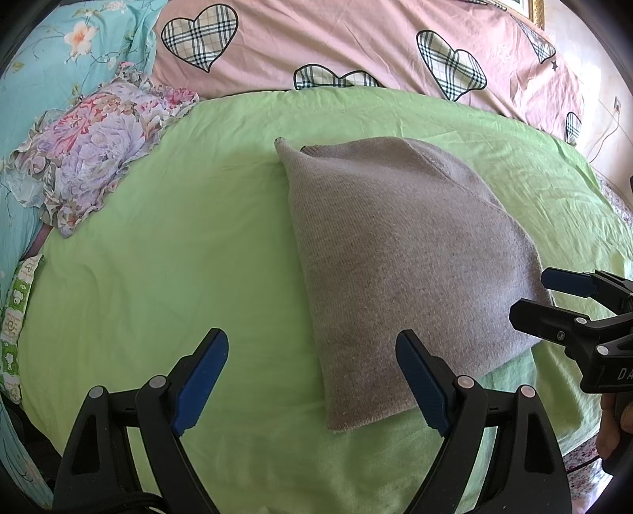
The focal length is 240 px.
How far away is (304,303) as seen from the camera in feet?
0.63

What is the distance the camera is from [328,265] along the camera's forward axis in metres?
0.17

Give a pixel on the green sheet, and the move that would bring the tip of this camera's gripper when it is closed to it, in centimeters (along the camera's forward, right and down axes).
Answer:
(190, 245), offset (10.1, -12.5, -5.6)

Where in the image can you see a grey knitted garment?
(404, 253)

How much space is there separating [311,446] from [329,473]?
0.077ft

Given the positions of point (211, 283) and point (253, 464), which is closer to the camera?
point (253, 464)

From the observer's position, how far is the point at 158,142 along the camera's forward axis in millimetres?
386

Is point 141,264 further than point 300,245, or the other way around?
point 141,264

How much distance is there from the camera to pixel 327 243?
17.2 centimetres

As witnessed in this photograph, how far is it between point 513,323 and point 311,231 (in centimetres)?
15.4

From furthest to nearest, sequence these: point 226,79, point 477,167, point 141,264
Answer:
point 226,79 → point 477,167 → point 141,264

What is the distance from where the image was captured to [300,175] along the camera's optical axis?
0.701ft

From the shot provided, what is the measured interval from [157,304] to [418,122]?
1.697ft

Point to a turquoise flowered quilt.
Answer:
(48,59)

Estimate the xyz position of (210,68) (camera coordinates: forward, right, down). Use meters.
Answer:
(0.394, -0.234, -0.460)

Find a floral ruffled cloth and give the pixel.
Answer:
[91,146]

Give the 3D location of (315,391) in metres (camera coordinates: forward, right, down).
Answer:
(0.152, 0.003, 0.086)

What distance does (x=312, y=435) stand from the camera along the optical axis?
133 mm

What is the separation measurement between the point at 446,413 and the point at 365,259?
0.11 metres

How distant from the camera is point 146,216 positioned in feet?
0.87

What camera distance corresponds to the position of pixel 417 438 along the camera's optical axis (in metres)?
0.13
